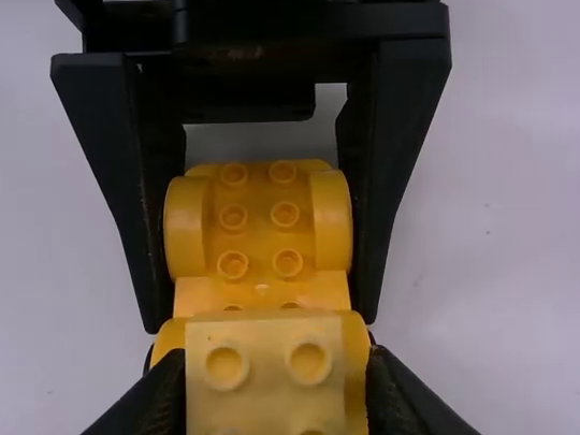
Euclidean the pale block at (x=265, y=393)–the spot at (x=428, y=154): 12.7 centimeters.
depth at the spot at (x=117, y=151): 10.6 centimeters.
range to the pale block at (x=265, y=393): 8.2 centimeters.
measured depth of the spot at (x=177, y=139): 14.7 centimeters.
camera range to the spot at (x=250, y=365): 8.4 centimeters.
